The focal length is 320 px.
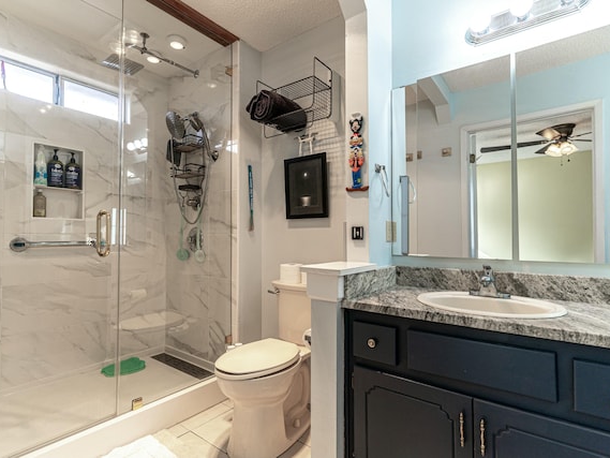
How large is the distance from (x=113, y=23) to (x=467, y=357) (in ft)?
9.17

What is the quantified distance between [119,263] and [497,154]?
8.19 feet

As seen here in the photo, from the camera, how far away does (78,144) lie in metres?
2.35

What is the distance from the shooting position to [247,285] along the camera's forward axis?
94.5 inches

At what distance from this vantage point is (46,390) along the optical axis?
2050 mm

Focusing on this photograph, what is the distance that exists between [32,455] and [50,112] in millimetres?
2136

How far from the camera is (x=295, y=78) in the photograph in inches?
91.6

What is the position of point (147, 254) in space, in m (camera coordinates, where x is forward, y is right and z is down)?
(2.56, -1.30, 0.21)

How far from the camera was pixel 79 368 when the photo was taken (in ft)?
7.40

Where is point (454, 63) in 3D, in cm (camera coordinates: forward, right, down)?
(158, 73, -81)

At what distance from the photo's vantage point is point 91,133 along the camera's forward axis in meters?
2.40

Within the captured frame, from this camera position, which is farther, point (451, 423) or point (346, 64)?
point (346, 64)

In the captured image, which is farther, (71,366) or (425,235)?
(71,366)

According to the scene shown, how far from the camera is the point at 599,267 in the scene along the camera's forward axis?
4.19 feet

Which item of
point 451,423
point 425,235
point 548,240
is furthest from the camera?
point 425,235

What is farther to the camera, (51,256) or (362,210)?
(51,256)

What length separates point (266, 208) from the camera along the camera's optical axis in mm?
2469

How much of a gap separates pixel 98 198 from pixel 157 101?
2.99 feet

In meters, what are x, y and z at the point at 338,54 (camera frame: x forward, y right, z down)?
(2.12, 0.22, -1.17)

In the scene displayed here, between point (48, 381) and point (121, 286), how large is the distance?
779 millimetres

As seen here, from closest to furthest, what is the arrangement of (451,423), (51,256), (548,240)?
(451,423), (548,240), (51,256)

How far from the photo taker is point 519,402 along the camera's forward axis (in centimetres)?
97

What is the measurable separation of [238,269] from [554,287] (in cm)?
183
